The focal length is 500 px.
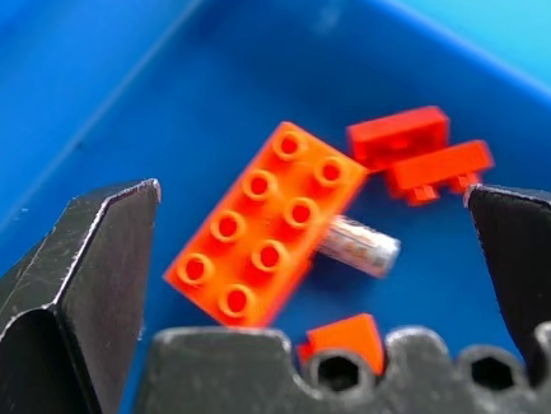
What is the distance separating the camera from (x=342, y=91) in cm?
17.5

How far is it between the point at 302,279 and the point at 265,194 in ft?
0.11

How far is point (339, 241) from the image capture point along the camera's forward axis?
0.15 metres

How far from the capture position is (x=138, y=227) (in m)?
0.09

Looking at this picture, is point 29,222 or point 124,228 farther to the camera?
point 29,222

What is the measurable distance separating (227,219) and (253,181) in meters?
0.01

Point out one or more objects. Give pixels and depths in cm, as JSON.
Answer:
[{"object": "silver battery", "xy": [360, 246], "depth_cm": 14.4}, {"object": "orange brick", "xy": [266, 218], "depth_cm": 13.8}]

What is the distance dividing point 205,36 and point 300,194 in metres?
0.08

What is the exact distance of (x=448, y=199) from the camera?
160 mm

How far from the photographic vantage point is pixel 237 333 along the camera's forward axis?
5.6 centimetres

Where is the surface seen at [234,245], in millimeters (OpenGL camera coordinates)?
(-11, -10, -136)

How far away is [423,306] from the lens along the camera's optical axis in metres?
0.15

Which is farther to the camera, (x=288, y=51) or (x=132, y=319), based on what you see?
(x=288, y=51)

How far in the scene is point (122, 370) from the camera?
77 millimetres

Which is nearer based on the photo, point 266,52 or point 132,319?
point 132,319

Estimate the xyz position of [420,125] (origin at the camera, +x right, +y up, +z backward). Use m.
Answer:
(0.044, 0.025, -0.151)

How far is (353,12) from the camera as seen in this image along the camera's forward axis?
184 mm
